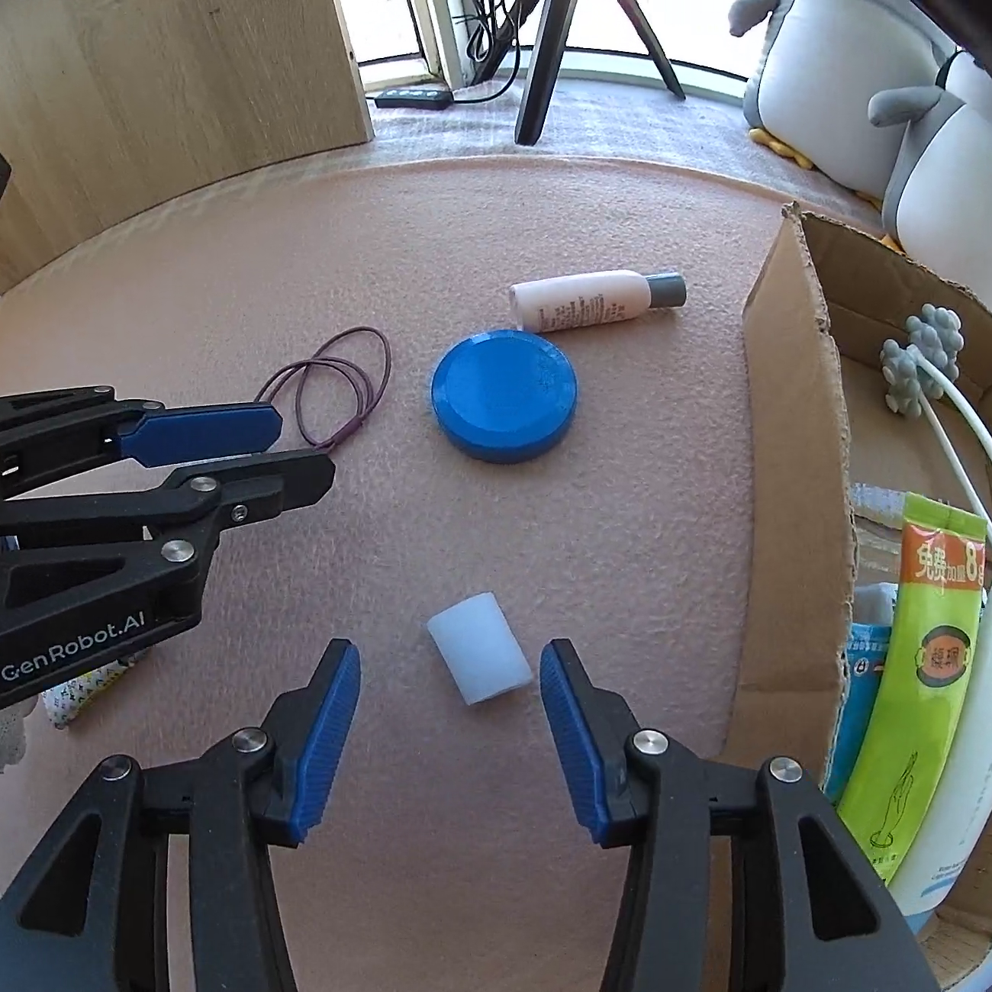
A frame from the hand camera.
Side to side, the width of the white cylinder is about 0.8 inches.
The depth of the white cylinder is 5.0 inches.
